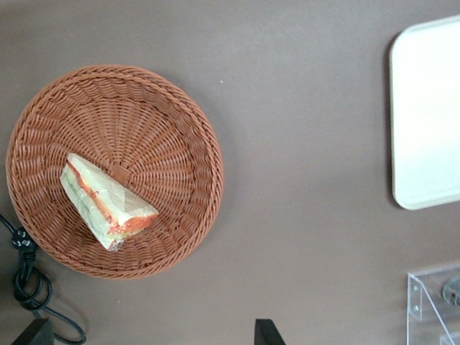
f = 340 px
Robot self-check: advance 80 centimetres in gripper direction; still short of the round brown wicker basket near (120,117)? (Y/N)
N.
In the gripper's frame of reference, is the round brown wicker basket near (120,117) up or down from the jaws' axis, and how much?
Up 0.135 metres.
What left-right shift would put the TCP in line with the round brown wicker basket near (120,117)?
Left 0.073 metres.
